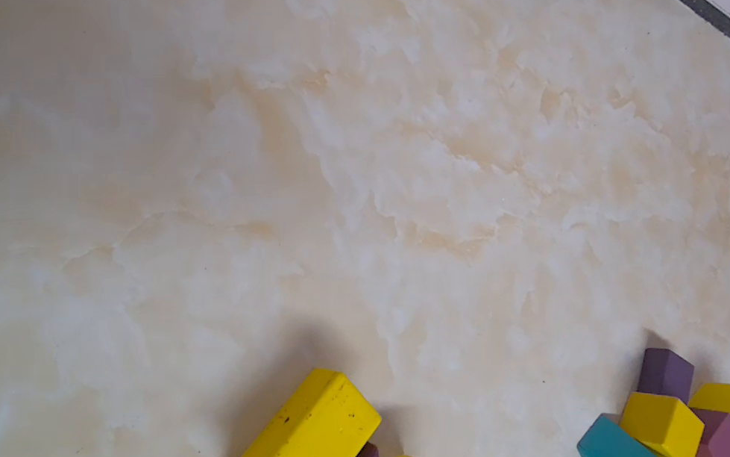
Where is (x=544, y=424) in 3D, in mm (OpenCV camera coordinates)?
(101, 105, 283)

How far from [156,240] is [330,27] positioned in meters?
0.13

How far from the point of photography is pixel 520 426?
0.27 meters

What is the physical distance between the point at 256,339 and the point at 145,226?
62 mm

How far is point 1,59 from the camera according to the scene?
180mm

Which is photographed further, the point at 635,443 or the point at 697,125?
the point at 697,125

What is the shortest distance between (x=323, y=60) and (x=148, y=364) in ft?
0.50

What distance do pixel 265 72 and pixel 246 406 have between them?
13.8 cm

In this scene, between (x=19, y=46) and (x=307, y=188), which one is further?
(x=307, y=188)

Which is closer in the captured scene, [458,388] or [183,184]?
[183,184]

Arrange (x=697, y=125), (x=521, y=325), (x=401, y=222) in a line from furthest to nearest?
1. (x=697, y=125)
2. (x=521, y=325)
3. (x=401, y=222)

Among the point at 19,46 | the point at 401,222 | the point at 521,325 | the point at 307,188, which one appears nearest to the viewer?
the point at 19,46

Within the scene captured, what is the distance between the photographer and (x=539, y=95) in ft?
1.04

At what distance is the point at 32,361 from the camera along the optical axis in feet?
0.55

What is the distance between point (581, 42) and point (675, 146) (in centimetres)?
10.4

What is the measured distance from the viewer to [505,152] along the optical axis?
29.7 centimetres

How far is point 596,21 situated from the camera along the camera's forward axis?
0.35 metres

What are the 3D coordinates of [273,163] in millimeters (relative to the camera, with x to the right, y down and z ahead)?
(-42, -26, 226)

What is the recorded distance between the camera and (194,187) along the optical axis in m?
0.21

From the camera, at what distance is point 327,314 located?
0.748 feet

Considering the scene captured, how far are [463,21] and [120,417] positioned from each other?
0.25m

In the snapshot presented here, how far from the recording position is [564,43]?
0.33 metres

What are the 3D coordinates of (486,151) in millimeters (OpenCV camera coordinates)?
(66, -38, 290)
